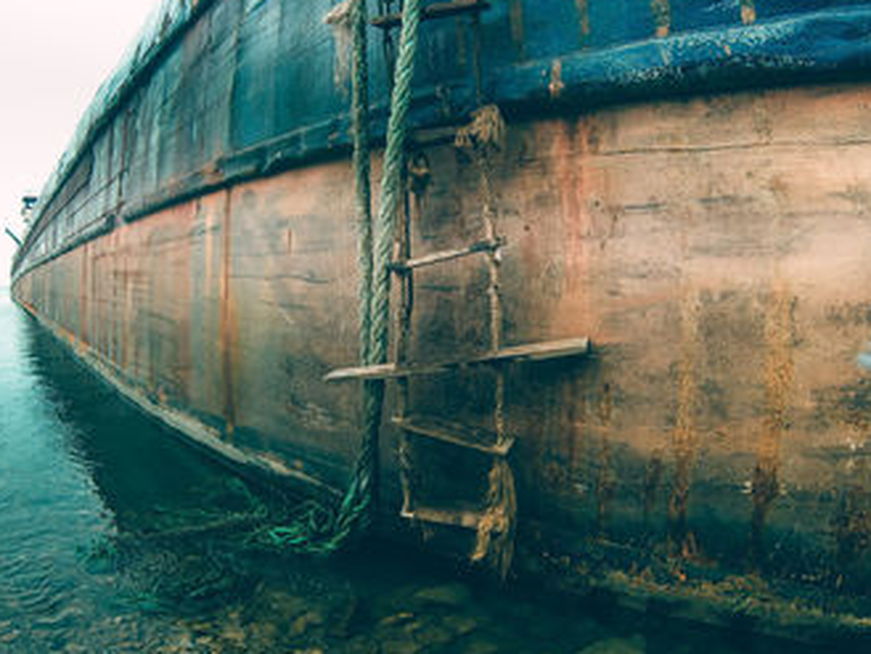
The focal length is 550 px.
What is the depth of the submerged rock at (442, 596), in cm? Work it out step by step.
Edges: (414, 595), (470, 595)
Real size: about 27.5 cm
Size in pixels = 470 - 414 = 56 px
Distance from the camera = focal length * real size / size in pixels = 550 * 27.5 / 56 = 270.1 cm
